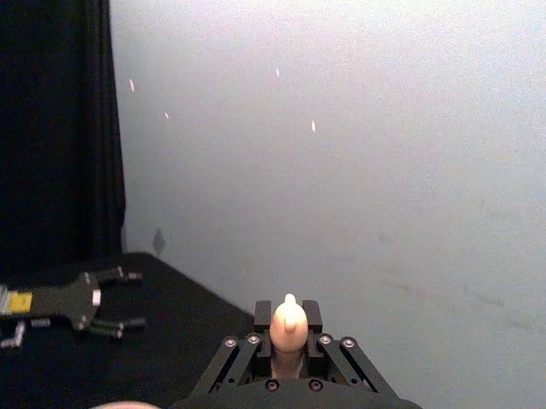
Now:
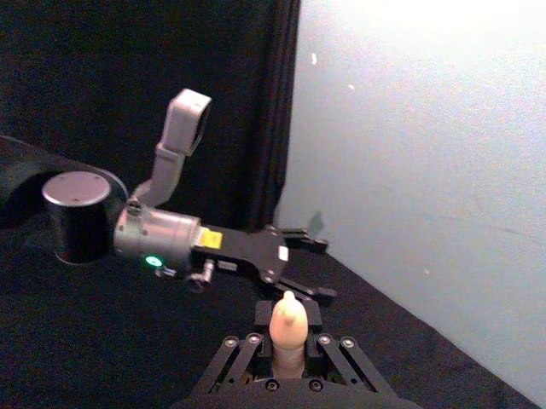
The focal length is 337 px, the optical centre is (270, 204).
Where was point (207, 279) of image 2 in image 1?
[18, 342]
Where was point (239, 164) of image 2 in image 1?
[72, 193]
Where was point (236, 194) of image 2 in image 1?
[75, 223]
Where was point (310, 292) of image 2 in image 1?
[122, 327]
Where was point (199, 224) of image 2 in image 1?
[5, 290]
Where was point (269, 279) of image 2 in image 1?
[81, 326]
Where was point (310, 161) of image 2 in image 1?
[144, 183]
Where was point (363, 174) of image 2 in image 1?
[188, 194]
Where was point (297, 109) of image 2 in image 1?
[124, 132]
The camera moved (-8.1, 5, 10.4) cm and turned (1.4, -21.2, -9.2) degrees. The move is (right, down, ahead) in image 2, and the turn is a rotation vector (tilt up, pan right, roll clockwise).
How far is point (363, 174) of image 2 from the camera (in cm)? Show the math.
In image 1: (188, 194)
Lens distortion: small
Corrected for the turn = (188, 194) rotated by (-1.4, 21.2, 9.2) degrees = (316, 200)
Disparity in x = 316 - 363 = -47 px
Pixels from centre = 316 - 270 = 46 px
Depth = (focal length * move right - pixels from centre * move ahead) / disparity = (337 * (-8.1) - 46 * 10.4) / (-47) = (-2729.7 - 478.4) / (-47) = -3208.1 / (-47) = 68.3 cm
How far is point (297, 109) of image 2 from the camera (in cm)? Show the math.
In image 1: (124, 132)
Lens distortion: small
Corrected for the turn = (124, 132) rotated by (-1.4, 21.2, 9.2) degrees = (268, 135)
Disparity in x = 268 - 297 = -29 px
Pixels from centre = 268 - 270 = -2 px
Depth = (focal length * move right - pixels from centre * move ahead) / disparity = (337 * (-8.1) - (-2) * 10.4) / (-29) = (-2729.7 - (-20.8)) / (-29) = -2708.9 / (-29) = 93.4 cm
